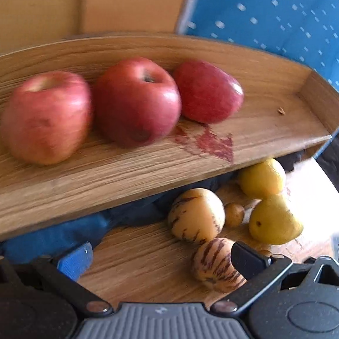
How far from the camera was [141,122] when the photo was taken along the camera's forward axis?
0.476ft

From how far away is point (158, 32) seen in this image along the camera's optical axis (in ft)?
0.58

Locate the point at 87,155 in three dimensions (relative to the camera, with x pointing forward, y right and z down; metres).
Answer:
(0.155, -0.061, -0.011)

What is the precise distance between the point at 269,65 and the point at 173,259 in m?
0.28

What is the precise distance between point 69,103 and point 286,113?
0.964 feet

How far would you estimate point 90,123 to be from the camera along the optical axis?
0.14 m

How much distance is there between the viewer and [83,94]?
4.93 inches

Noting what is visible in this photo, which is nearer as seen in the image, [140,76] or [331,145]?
[140,76]

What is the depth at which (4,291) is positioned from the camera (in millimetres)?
51

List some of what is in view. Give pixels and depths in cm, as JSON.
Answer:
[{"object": "apples", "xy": [137, 101], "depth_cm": 13.9}]

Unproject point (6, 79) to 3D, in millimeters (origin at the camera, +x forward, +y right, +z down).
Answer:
(124, -124, -74)

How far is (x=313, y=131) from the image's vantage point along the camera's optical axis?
291 mm

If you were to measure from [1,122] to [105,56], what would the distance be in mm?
96

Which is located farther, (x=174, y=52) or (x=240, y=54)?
(x=240, y=54)

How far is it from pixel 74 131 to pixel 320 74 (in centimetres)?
43.6

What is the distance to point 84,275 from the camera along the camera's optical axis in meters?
0.16

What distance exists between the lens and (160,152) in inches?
6.93

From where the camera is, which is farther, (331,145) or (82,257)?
(331,145)
